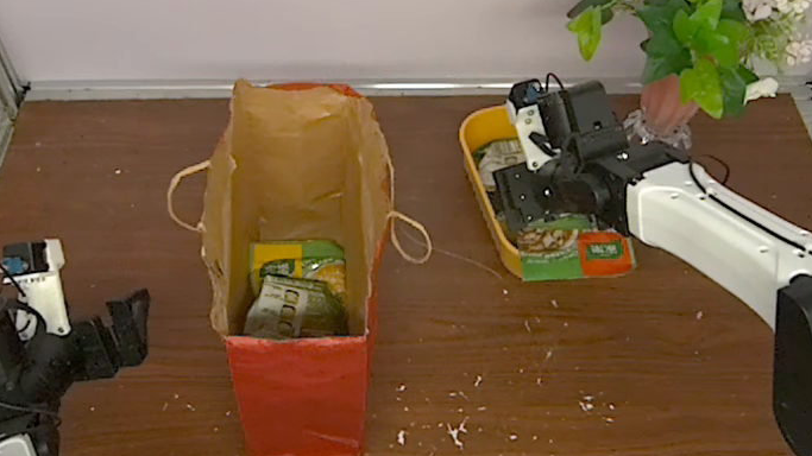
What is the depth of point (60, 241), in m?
0.83
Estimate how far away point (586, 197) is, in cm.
73.3
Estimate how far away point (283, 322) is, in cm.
93.9
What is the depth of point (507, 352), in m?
0.98
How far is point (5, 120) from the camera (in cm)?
128.0
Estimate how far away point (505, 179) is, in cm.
90.2
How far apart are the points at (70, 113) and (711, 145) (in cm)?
90.1
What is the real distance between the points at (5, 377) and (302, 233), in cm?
43.7
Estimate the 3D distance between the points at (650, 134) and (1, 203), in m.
0.86
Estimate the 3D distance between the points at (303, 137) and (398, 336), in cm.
25.6
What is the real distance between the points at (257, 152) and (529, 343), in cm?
37.9
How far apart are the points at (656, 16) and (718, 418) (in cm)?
43.5
